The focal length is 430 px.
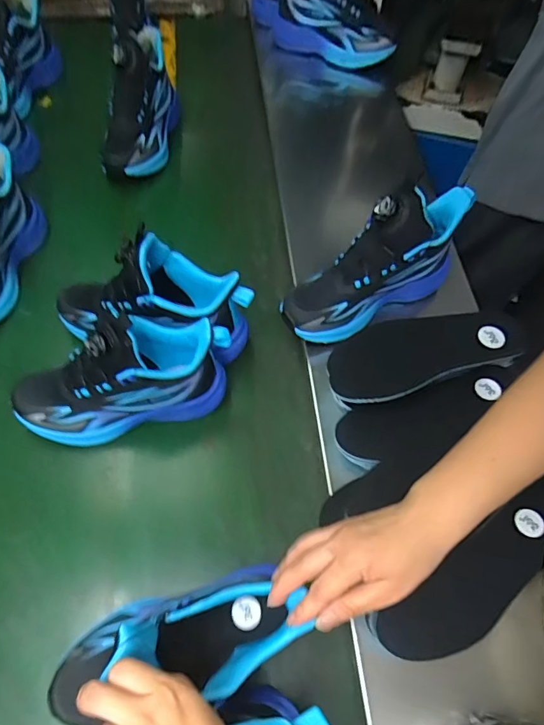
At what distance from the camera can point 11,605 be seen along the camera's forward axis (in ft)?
1.250

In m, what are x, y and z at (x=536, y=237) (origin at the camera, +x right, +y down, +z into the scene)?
(0.433, -0.183, 0.819)

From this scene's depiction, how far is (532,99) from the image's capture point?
2.462 feet

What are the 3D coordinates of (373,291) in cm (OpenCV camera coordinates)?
(11.7, -7.1, 55.4)

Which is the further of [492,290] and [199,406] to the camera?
[492,290]

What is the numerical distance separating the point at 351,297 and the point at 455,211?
6.77 inches

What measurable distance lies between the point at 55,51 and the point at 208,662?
120.6cm

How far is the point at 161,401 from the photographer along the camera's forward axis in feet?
1.577

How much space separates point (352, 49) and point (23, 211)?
2.330 feet

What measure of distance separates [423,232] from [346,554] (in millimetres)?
376

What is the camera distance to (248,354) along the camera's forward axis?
59.3cm

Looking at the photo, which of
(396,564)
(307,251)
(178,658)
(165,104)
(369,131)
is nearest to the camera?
(396,564)

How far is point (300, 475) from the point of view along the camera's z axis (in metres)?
0.494

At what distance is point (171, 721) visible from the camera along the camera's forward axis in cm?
20.2

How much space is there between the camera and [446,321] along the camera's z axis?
0.517 meters

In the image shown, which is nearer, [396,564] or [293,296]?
[396,564]

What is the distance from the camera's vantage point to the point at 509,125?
77.8cm

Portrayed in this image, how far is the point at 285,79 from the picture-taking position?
109.3 cm

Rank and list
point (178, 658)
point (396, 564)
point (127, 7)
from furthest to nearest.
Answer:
point (127, 7) > point (178, 658) > point (396, 564)

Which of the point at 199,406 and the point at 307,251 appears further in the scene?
the point at 307,251

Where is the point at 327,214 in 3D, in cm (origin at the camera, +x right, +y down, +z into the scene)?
(15.8, -40.8, 146.1)

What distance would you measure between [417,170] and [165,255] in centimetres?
101.6

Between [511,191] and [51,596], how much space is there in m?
0.890
